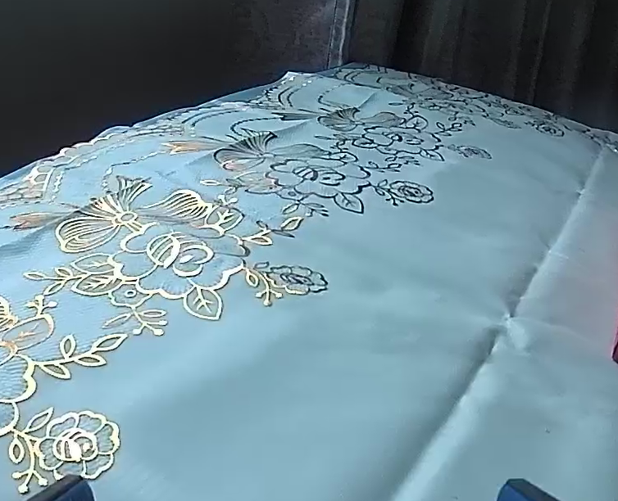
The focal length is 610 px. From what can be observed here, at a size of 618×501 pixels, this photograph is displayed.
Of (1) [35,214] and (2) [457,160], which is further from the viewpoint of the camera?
(2) [457,160]

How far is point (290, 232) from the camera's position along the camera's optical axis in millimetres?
290

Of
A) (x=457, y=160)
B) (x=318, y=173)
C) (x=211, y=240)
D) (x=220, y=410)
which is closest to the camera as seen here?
(x=220, y=410)

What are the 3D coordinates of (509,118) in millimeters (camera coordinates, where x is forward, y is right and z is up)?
(524, 179, 123)

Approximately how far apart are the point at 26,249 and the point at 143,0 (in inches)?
21.95

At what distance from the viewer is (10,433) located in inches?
6.34

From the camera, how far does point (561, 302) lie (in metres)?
0.258

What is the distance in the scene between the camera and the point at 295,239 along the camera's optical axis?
0.284 m

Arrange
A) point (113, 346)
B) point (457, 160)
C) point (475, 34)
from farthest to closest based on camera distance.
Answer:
point (475, 34)
point (457, 160)
point (113, 346)

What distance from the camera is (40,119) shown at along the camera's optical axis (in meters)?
0.697

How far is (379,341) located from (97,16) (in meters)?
0.636

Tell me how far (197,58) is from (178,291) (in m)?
0.609

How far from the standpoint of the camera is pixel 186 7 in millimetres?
740

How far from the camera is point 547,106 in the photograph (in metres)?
0.915

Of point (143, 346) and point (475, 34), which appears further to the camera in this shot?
point (475, 34)

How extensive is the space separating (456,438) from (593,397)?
2.50 inches

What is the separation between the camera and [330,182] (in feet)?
1.136

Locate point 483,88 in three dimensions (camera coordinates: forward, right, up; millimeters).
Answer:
(823, 244, 234)

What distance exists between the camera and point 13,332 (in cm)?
20.3

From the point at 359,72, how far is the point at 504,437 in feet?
1.696

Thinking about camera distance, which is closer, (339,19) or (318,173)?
(318,173)

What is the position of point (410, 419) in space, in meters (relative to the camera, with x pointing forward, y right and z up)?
(0.188, 0.032, -0.053)

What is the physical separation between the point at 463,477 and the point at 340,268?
11.7 cm
